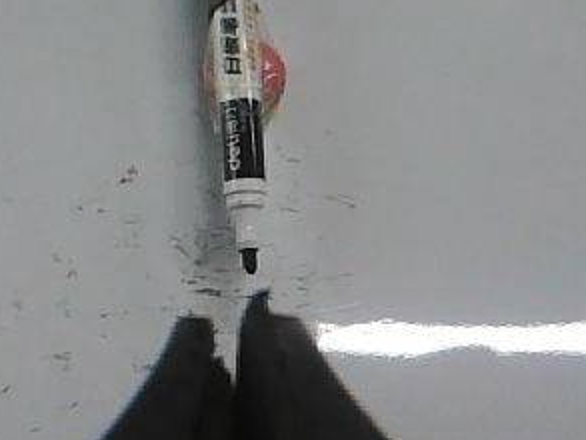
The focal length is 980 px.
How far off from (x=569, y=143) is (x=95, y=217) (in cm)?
17.1

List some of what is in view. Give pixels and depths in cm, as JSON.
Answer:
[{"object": "black-and-white marker", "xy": [237, 69], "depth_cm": 32.6}]

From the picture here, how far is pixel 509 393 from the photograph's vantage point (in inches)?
13.41

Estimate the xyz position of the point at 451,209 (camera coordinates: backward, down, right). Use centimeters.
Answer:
(-35.0, -0.4, 5.6)

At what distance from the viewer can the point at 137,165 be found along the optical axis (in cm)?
34.8

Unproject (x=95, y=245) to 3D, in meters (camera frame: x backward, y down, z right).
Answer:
(-0.343, 0.009, -0.070)

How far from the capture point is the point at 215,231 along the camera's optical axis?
345 mm

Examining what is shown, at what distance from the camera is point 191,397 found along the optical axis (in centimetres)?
10.0

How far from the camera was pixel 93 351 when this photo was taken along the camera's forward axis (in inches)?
13.26

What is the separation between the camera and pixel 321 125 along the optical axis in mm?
353

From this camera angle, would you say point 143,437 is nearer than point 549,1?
Yes

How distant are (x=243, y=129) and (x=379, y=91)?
0.198 ft

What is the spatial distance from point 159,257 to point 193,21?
0.290 feet

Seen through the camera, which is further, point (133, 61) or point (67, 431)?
point (133, 61)

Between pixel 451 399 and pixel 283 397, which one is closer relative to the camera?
pixel 283 397

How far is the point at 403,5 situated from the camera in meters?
0.362

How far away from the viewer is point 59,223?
0.344 m

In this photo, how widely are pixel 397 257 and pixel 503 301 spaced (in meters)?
0.039
